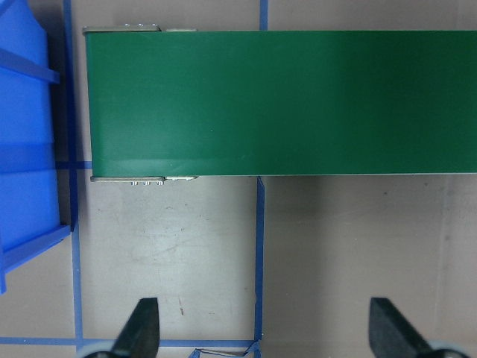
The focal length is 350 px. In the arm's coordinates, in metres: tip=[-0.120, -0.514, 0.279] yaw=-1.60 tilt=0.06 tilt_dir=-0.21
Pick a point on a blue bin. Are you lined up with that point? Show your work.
Blue bin: pixel (30, 227)
Spot straight below the gripper: (249, 212)
Offset right in the picture ≈ -0.243 m
Offset up in the picture ≈ 0.000 m
Picture right, in the arm's axes = (cos(yaw), sin(yaw)) = (cos(-1.60), sin(-1.60)) = (-0.029, -1.000)
Picture up, in the arm's axes = (-sin(yaw), cos(yaw)) = (1.000, -0.029)
Move = offset right × picture right + offset up × picture up = -0.243 × (-0.029, -1.000) + 0.000 × (1.000, -0.029) = (0.007, 0.243) m
Target = tip + move = (-0.120, -0.514) + (0.007, 0.243) = (-0.113, -0.271) m
Distance to move = √(0.007² + 0.243²) = 0.243 m
Lined up (within 0.02 m)? 0.243 ≥ 0.02, so no
